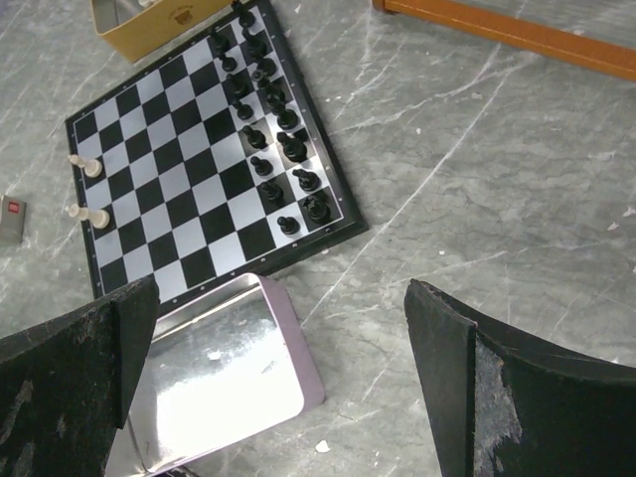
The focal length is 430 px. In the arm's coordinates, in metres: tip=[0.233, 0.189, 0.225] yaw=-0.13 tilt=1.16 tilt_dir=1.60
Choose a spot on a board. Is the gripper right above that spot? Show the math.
Board: pixel (191, 233)
Going straight down, the gripper lands at: (388, 325)
Offset right in the image ≈ -0.179 m
Offset up in the image ≈ 0.091 m
Image right, in the arm's axes = (cos(yaw), sin(yaw)) = (cos(-0.13), sin(-0.13)) = (0.992, -0.130)
Image up, in the arm's axes = (-sin(yaw), cos(yaw)) = (0.130, 0.992)
Move = offset right × image right + offset up × image up = -0.179 × (0.992, -0.130) + 0.091 × (0.130, 0.992) = (-0.166, 0.114) m
Goal = tip + move = (0.233, 0.189) + (-0.166, 0.114) = (0.067, 0.303) m
Distance to move = √((-0.166)² + 0.114²) = 0.201 m
Lined up (within 0.02 m)? 0.201 ≥ 0.02, so no
